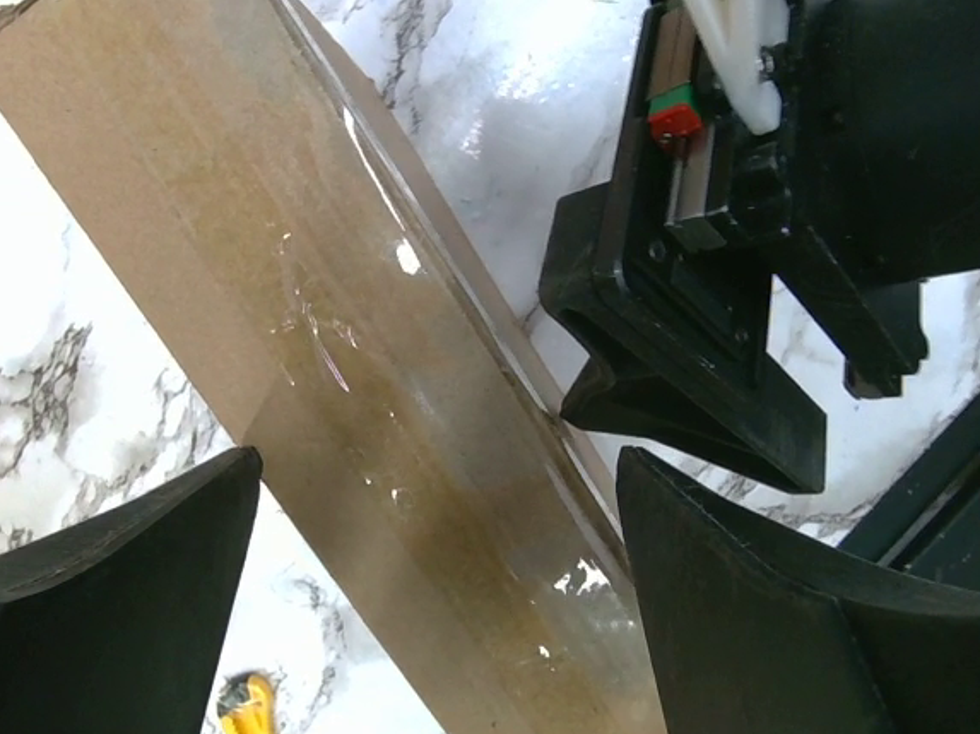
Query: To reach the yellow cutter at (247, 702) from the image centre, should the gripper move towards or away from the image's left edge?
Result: Towards.
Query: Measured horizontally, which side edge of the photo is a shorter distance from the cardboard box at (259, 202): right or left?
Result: Left.
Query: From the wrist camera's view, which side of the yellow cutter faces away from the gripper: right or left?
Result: Left.
